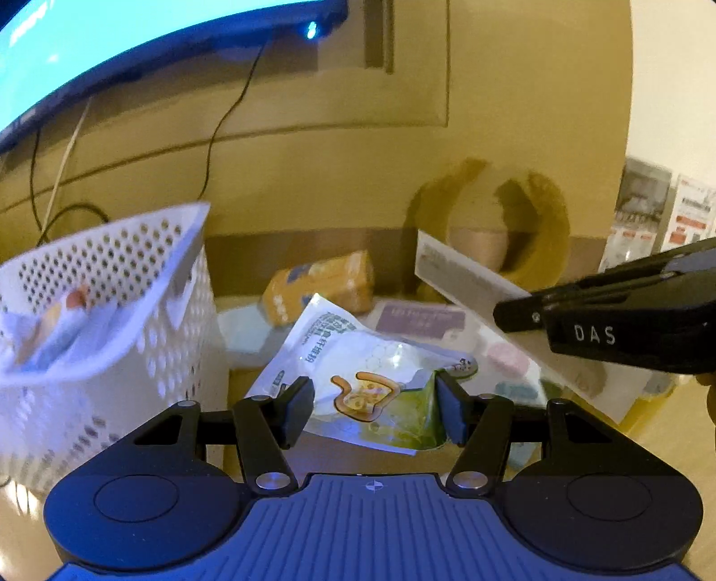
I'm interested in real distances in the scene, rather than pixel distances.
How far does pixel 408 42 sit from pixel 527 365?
333 mm

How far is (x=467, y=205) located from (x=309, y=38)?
0.823 feet

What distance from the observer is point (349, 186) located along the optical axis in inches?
13.79

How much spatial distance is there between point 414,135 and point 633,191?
1.149 feet

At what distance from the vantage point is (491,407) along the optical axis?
90 millimetres

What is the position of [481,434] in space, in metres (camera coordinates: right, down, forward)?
(0.031, 0.037, 0.075)

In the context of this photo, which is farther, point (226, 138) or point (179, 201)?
point (179, 201)

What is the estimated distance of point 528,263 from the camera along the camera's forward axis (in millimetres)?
353

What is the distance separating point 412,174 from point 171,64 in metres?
0.32

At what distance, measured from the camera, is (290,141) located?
12.80 inches

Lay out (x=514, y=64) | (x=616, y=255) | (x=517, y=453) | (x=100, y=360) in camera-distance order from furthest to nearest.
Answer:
(x=616, y=255)
(x=514, y=64)
(x=517, y=453)
(x=100, y=360)

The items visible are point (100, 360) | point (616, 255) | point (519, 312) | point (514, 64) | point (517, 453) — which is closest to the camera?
point (100, 360)

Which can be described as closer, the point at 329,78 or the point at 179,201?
the point at 329,78

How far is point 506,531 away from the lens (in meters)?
0.04

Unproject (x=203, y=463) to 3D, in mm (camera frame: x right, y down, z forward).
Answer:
(-34, 37, 61)

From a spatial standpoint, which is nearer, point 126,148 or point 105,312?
point 105,312

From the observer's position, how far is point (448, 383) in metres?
0.12

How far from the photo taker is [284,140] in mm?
324

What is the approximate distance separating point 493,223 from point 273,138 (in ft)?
0.87

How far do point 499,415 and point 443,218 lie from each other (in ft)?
0.91

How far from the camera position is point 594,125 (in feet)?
0.94

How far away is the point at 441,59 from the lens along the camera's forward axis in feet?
0.90

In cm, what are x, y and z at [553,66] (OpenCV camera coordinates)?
(21.0, -25.1, 25.9)
